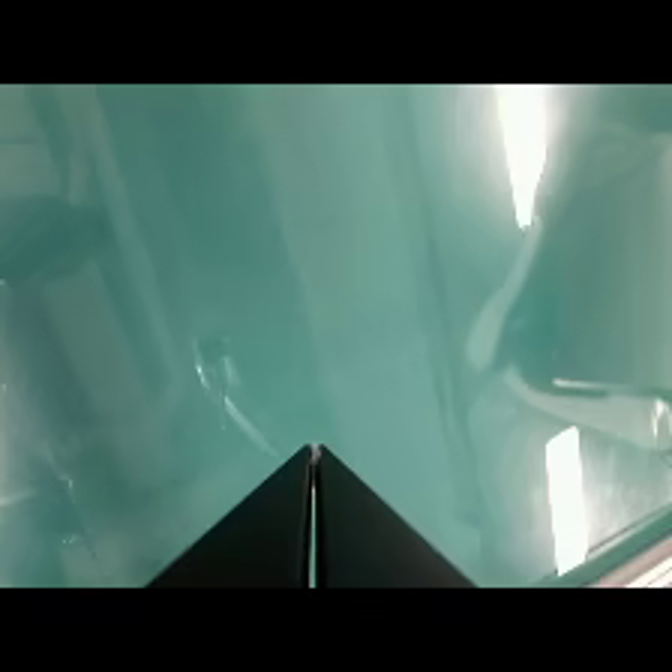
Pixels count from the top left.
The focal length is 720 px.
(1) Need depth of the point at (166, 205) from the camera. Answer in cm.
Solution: 29.0 cm
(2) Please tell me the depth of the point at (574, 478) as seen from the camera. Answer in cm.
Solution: 43.5 cm
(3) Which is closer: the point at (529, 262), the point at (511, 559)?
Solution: the point at (529, 262)
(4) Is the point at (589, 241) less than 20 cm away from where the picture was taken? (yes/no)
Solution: no
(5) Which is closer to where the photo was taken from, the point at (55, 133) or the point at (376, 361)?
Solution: the point at (55, 133)
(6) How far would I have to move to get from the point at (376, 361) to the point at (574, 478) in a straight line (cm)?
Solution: 16.8 cm
